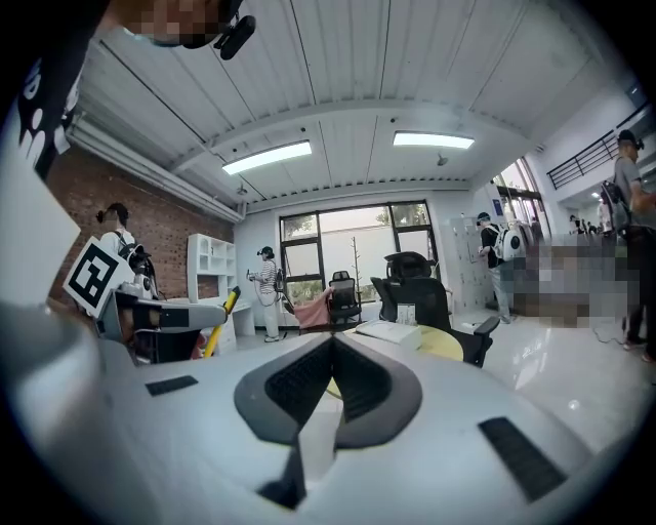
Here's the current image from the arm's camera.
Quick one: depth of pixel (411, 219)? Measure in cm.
329.1 cm

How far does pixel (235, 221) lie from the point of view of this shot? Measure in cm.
334.8 cm

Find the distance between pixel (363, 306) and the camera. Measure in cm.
302.4 cm

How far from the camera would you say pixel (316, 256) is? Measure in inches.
138.1 in

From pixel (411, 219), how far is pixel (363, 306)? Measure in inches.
87.7 in

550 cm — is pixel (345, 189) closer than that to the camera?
yep

